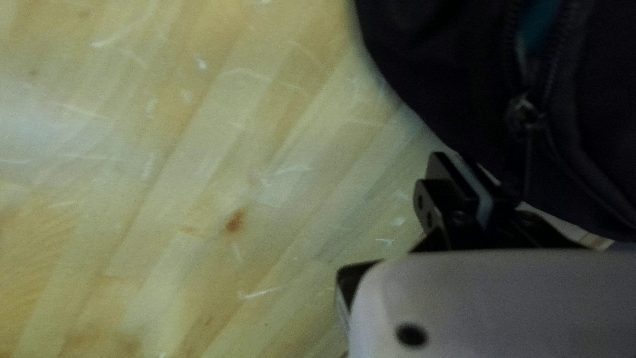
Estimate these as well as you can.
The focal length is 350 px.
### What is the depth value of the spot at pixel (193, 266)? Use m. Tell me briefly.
The depth is 0.260 m.

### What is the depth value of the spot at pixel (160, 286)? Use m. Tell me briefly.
The depth is 0.263 m.

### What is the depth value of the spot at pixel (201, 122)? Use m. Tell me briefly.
The depth is 0.200 m.

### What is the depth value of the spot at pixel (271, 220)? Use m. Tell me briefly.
The depth is 0.258 m.

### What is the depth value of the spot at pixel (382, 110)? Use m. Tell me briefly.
The depth is 0.232 m.

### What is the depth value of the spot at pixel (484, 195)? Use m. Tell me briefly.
The depth is 0.130 m.

